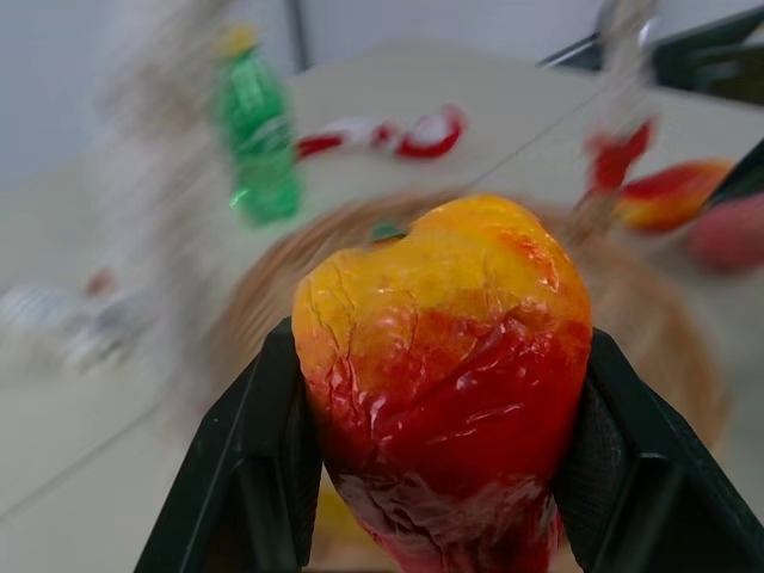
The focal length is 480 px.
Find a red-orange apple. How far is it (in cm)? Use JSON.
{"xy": [444, 382], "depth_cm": 6.3}
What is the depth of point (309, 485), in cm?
7.4
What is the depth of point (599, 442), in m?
0.065
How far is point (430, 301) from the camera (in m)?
0.065
